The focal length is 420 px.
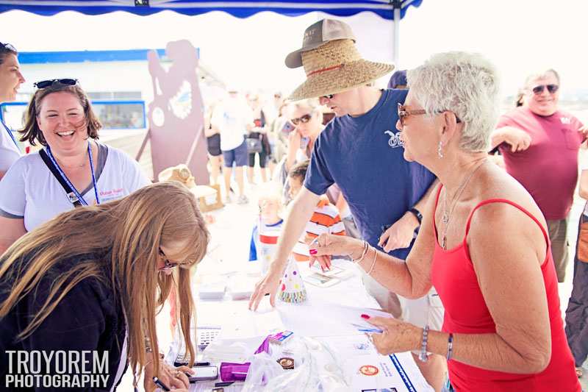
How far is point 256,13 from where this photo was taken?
4.27 m

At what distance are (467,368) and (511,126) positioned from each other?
244cm

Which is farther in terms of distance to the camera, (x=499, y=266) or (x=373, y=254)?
(x=373, y=254)

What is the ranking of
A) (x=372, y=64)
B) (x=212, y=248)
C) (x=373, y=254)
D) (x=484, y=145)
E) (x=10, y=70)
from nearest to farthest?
(x=484, y=145) → (x=373, y=254) → (x=372, y=64) → (x=10, y=70) → (x=212, y=248)

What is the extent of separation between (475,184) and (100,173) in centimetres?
170

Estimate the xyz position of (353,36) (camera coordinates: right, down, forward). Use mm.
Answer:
(286, -772, 2043)

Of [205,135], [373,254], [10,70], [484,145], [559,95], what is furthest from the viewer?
[205,135]

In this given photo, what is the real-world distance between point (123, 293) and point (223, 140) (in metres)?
6.40

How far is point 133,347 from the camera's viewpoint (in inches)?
46.4

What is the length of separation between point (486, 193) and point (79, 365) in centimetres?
109

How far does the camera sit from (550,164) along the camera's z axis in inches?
118

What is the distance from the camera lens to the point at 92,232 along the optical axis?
3.73ft

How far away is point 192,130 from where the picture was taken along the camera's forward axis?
7367mm

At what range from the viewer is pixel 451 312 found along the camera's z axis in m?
1.19

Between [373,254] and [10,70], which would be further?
[10,70]

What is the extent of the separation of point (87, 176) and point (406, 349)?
1.65 m

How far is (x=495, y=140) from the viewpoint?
122 inches

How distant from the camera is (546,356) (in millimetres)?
993

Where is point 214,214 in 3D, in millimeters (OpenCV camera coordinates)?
(-1219, 284, 6516)

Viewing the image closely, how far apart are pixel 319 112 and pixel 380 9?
1.57m

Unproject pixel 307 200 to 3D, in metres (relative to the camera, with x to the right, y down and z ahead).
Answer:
(0.07, 0.02, 2.12)

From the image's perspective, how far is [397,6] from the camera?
4.20 metres

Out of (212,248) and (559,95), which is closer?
(559,95)
